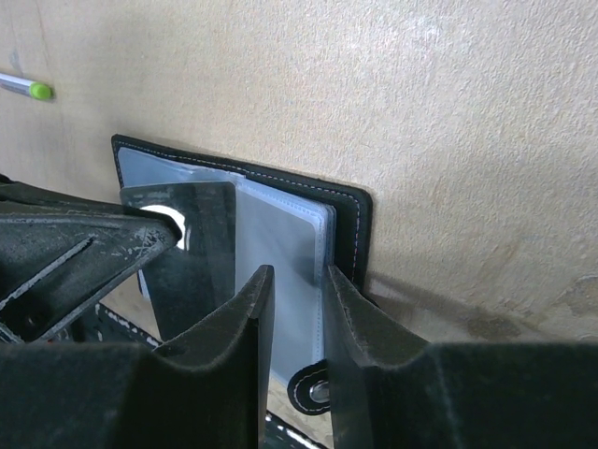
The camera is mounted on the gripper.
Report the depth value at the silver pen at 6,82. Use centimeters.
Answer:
It's about 27.3 centimeters away.
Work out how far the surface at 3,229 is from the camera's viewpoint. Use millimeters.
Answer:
Around 167 millimeters.
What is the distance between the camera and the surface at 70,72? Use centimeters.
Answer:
Close to 23.6 centimeters.
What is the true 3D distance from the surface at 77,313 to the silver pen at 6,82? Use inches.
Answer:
Somewhere around 7.6 inches.
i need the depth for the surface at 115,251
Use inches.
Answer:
About 7.1 inches.
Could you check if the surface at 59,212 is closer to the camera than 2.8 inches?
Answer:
no
